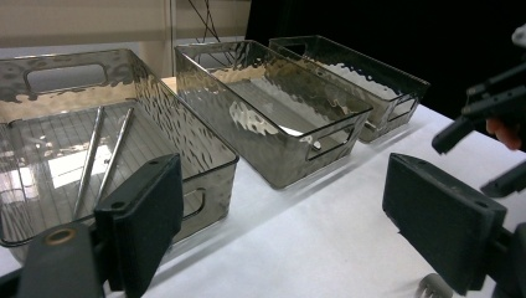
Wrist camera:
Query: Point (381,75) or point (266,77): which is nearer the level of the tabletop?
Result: Point (266,77)
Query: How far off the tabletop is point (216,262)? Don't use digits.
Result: Zero centimetres
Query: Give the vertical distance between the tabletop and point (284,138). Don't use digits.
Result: Seven centimetres
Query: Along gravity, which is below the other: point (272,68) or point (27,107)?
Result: Point (27,107)
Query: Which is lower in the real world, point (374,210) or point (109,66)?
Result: Point (374,210)
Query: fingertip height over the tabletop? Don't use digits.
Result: Fifteen centimetres
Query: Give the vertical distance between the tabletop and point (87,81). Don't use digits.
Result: Three centimetres
